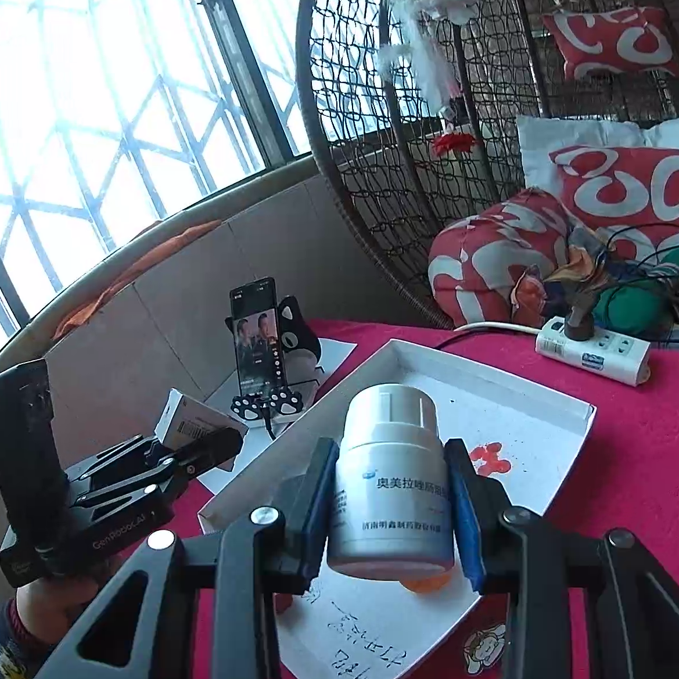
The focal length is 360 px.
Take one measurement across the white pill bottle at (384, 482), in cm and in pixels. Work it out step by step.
Physical size ≈ 3.2 cm
Opposite edges: (334, 482), (448, 482)
Size in pixels = 448 − 334 = 114 px
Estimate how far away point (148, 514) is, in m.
0.126
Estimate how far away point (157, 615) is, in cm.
4.1
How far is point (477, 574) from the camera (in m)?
0.063
